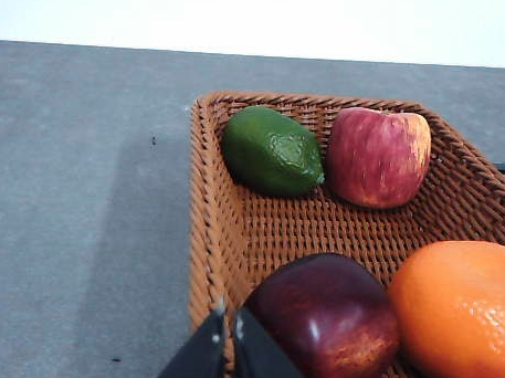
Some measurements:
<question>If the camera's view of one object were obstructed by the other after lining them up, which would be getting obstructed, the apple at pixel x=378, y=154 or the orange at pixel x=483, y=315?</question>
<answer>the apple</answer>
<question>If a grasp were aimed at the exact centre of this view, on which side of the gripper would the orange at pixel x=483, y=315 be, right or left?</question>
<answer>right</answer>
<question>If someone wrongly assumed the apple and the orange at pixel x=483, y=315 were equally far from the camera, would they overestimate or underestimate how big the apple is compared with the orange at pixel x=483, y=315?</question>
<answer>underestimate</answer>
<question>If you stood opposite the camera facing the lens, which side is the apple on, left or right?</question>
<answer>left</answer>
